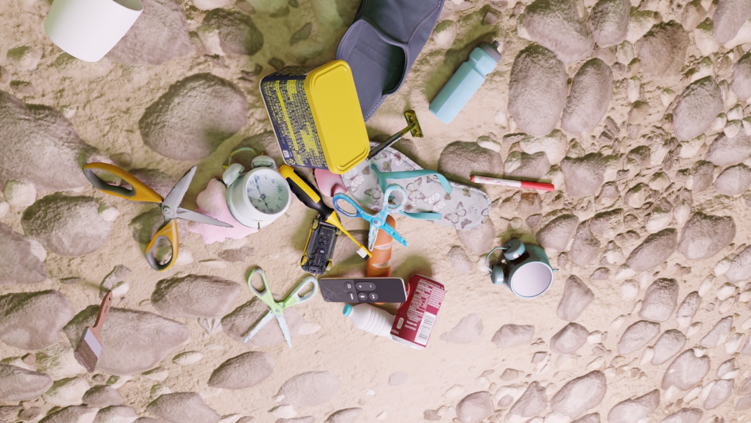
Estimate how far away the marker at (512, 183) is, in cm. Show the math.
Opposite edges: (470, 178), (554, 187)
Actual size parallel to the image plane ≈ 13.6 cm
Apparent size = √((554 − 470)² + (187 − 178)²) = 84 px
Focal length ≈ 540 px
Depth = focal length × actual size ÷ apparent size = 540 × 13.6 ÷ 84 = 87.4 cm
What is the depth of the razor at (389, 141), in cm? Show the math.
Opposite edges: (367, 157), (423, 134)
Actual size parallel to the image plane ≈ 8.6 cm
Apparent size = √((423 − 367)² + (157 − 134)²) = 61 px
Depth = focal length × actual size ÷ apparent size = 540 × 8.6 ÷ 61 = 76.1 cm
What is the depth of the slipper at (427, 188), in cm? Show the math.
Opposite edges: (356, 166), (480, 225)
Actual size parallel to the image plane ≈ 20.8 cm
Apparent size = √((480 − 356)² + (225 − 166)²) = 137 px
Depth = focal length × actual size ÷ apparent size = 540 × 20.8 ÷ 137 = 82.0 cm
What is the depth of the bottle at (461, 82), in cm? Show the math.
Opposite edges: (497, 42), (437, 117)
Actual size parallel to the image plane ≈ 13.7 cm
Apparent size = √((497 − 437)² + (117 − 42)²) = 96 px
Depth = focal length × actual size ÷ apparent size = 540 × 13.7 ÷ 96 = 77.1 cm
